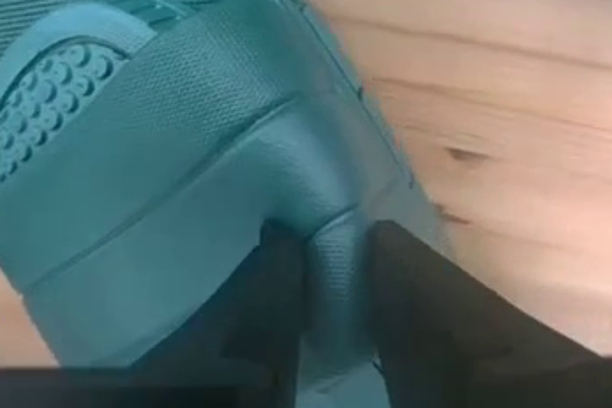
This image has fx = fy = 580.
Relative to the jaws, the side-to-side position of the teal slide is 3.1cm to the left.
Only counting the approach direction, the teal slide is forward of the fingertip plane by 0.9cm.
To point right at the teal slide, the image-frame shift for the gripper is up.
